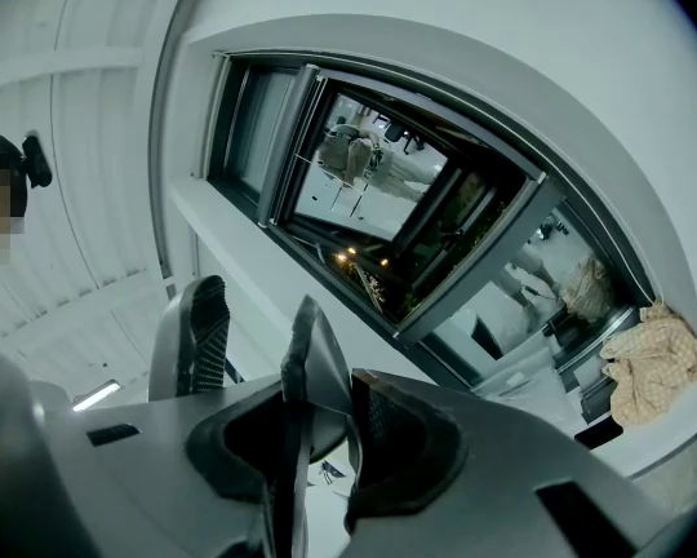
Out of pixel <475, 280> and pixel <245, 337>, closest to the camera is pixel <475, 280>.
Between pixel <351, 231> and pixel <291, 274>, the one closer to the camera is pixel <291, 274>.
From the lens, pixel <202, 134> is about 31.3 inches away.
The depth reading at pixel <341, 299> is 31.5 inches.
